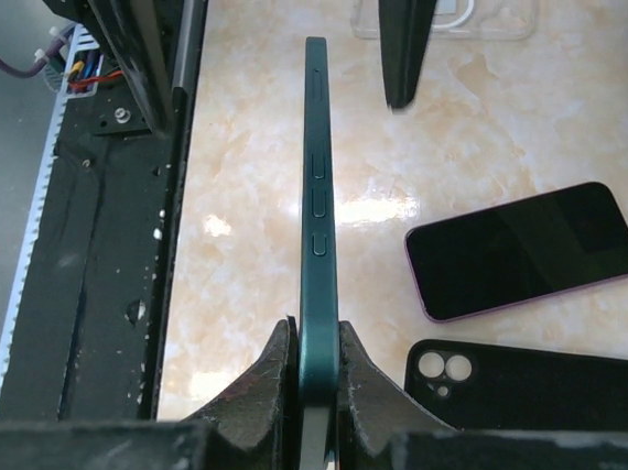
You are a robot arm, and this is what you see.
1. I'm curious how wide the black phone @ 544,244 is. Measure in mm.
About 69 mm.
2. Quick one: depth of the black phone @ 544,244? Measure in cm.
About 32.3 cm.
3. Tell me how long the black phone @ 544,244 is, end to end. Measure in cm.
About 14.6 cm.
